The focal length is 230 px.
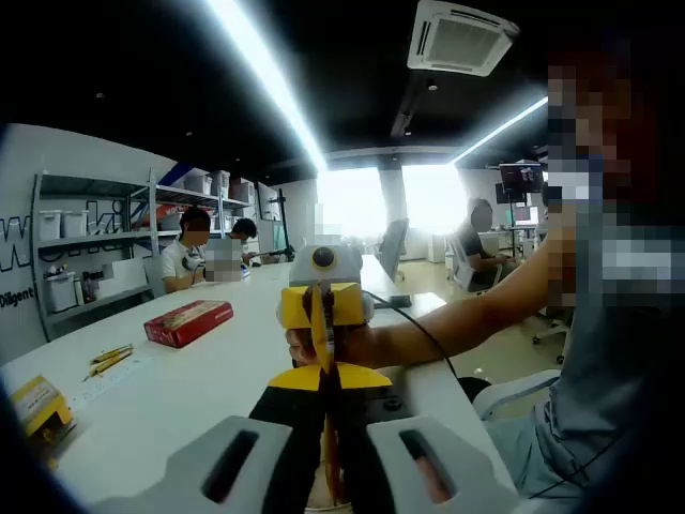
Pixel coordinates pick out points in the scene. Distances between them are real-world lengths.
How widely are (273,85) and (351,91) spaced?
1.21 m

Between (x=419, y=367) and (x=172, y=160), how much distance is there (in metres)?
4.33

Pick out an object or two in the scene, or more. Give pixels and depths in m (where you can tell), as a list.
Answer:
- long white table [161, 395]
- small yellow box [39, 403]
- coffee pouch [321, 338]
- red box [188, 321]: 0.453 m

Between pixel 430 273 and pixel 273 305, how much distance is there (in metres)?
3.83

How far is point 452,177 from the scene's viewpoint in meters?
4.62

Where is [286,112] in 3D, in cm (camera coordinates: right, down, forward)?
(-68.1, -193.4, 246.6)

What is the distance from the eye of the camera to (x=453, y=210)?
4647 mm

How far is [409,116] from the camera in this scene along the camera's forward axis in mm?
3066

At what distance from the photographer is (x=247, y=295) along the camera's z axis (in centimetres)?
90.7

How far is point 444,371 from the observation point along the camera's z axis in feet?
0.91

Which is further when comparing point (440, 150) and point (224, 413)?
point (440, 150)

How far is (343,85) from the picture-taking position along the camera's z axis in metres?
2.35

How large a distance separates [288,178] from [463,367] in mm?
5118

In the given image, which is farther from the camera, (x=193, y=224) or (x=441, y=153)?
(x=441, y=153)

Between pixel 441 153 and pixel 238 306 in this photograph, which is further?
pixel 441 153

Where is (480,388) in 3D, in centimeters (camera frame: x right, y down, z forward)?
(50.2, 45.2, 58.5)

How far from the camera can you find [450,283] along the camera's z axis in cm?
322.9

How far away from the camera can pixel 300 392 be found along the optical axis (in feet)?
0.26
